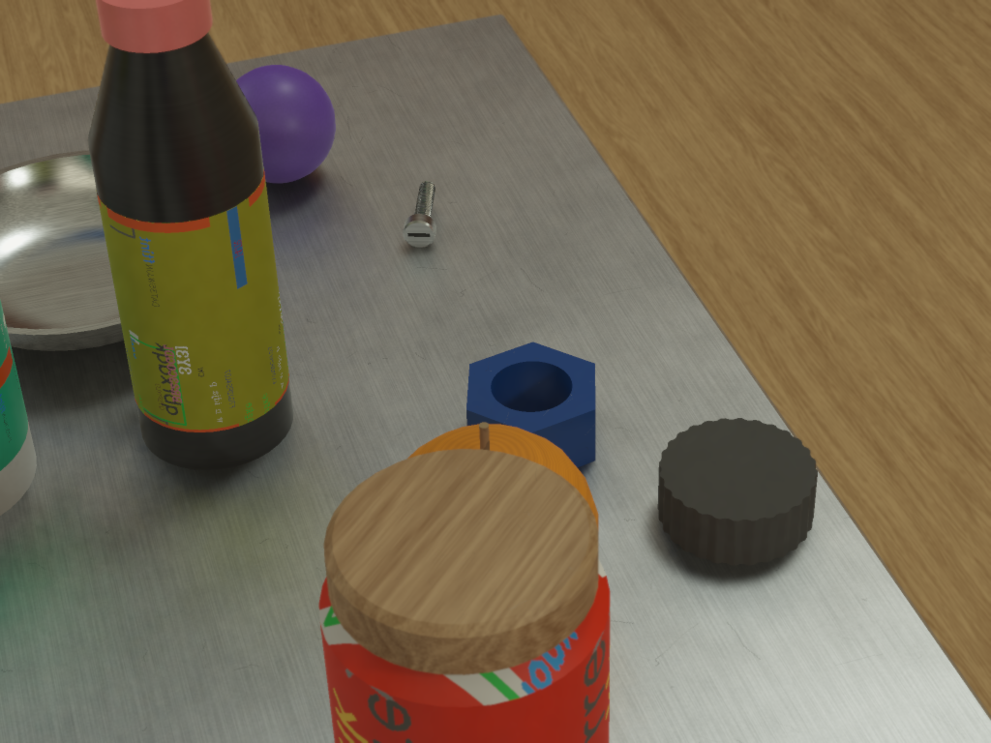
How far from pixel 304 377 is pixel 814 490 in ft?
0.56

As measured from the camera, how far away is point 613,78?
2.32 metres

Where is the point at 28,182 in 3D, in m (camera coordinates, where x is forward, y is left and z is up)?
(0.693, 0.165, 0.067)

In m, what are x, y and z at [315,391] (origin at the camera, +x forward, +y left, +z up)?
(0.625, 0.058, -0.006)

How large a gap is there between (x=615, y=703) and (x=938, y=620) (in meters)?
1.14

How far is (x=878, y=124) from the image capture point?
2218mm

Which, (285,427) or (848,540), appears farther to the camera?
(285,427)

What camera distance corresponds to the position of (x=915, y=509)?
5.607 ft

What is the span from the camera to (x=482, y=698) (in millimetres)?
414

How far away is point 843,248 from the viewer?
79.80 inches

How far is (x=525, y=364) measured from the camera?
1.972 feet

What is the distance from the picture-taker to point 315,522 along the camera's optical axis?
57.6 cm

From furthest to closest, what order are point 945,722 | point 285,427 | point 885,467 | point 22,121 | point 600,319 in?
point 885,467 > point 22,121 > point 600,319 > point 285,427 > point 945,722

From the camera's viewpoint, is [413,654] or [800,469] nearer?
[413,654]

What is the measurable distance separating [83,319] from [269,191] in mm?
99

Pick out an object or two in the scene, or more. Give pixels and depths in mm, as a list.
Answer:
- ball (289, 120): 695 mm
- nut (536, 390): 607 mm

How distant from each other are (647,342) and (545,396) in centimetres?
5.0

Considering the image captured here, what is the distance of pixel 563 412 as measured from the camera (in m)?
0.58
